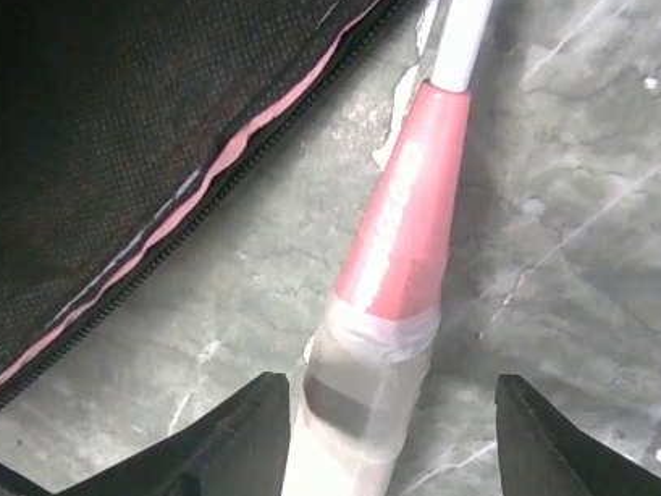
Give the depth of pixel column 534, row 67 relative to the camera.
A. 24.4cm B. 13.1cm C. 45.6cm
B.

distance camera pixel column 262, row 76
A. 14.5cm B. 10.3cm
A.

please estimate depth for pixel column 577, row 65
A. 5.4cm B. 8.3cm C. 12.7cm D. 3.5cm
C.

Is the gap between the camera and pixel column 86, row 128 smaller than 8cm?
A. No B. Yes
A.

